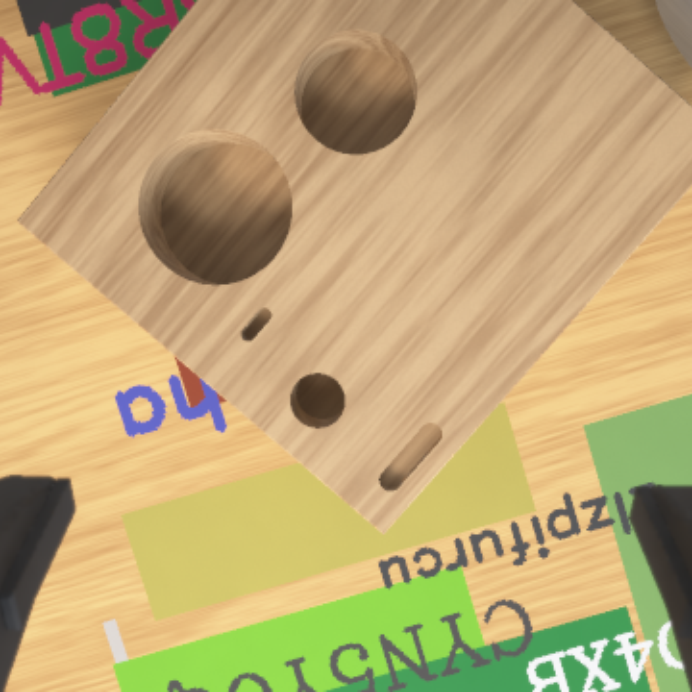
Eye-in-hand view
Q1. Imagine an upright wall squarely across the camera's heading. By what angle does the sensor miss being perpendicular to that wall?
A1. 5°.

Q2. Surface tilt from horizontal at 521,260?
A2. 0°.

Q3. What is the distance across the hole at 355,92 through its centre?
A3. 0.03 meters.

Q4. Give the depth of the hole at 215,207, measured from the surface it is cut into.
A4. 0.02 meters.

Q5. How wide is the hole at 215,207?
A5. 0.04 meters.

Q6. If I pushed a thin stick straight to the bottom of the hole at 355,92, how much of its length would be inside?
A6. 0.02 meters.

